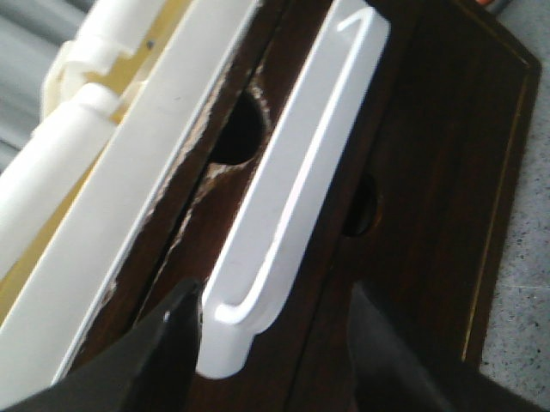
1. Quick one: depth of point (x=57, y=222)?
About 0.178 m.
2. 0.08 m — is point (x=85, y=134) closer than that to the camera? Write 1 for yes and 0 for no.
0
